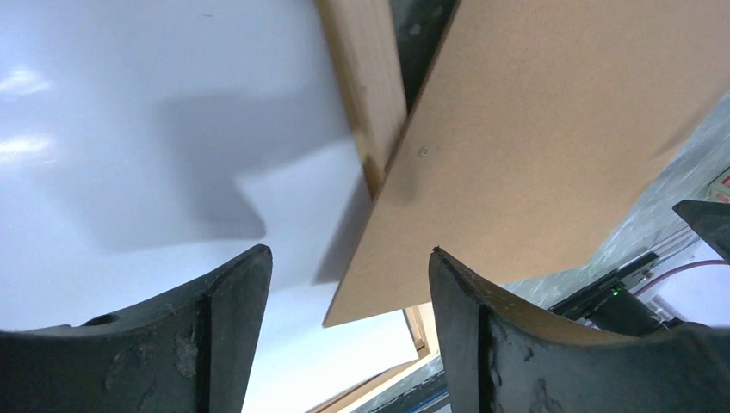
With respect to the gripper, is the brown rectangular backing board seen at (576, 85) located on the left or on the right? right
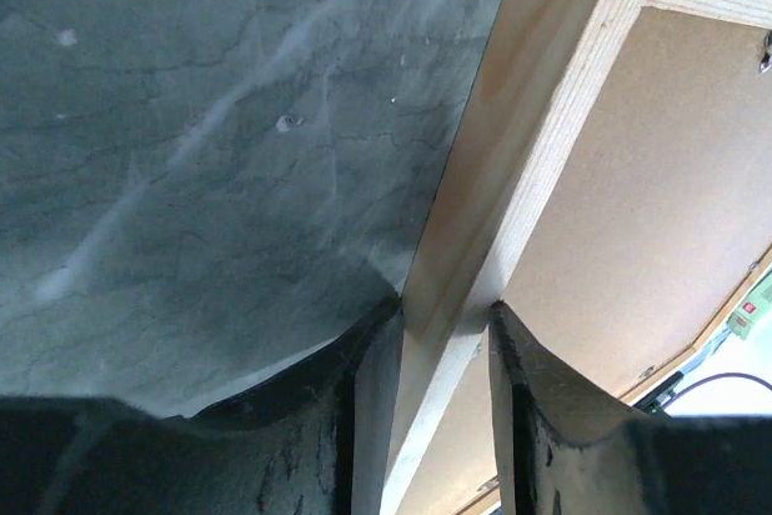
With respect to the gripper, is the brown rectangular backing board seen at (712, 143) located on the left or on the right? right
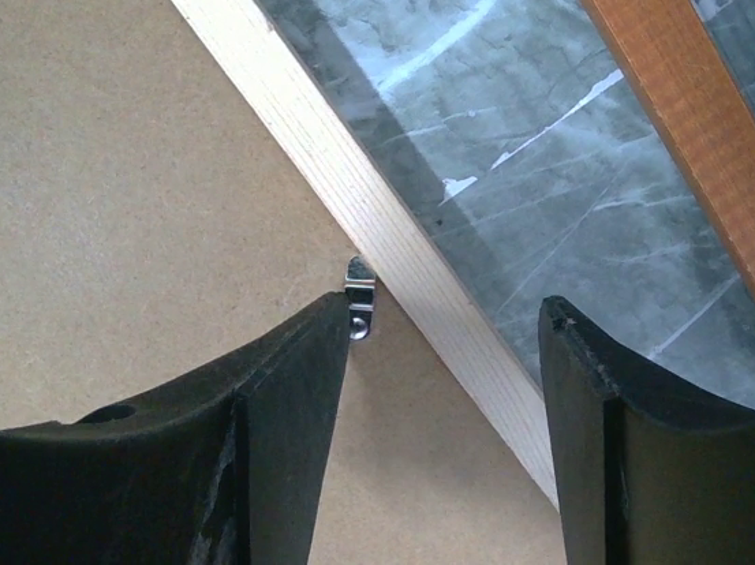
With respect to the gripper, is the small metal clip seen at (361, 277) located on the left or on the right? left
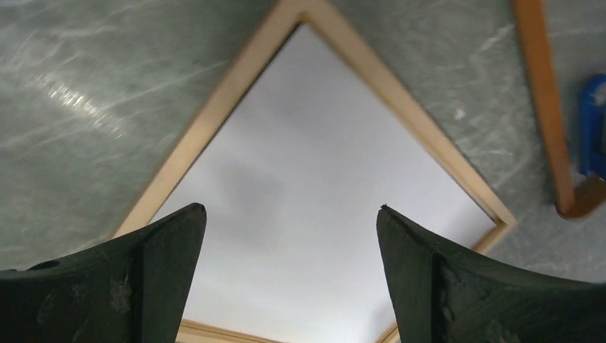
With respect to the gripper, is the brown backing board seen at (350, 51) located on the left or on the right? right
